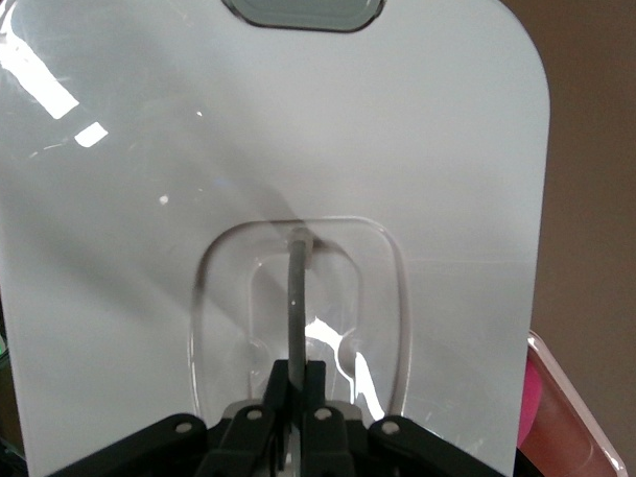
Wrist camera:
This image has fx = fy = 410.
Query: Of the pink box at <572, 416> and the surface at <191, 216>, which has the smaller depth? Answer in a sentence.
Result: The surface at <191, 216> is in front.
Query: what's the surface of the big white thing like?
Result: it's smooth and glossy, with bright reflections and a few small specks and scuffs.
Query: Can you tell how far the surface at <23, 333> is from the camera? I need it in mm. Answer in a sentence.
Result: It's roughly 161mm from the lens.
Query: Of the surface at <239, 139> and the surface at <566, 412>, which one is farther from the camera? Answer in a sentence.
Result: The farther one is the surface at <566, 412>.
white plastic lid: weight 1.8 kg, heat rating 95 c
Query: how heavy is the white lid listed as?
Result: 1.8 kg
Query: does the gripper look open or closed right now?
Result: closed, or nearly so
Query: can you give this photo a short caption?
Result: gripper over a shiny white lid
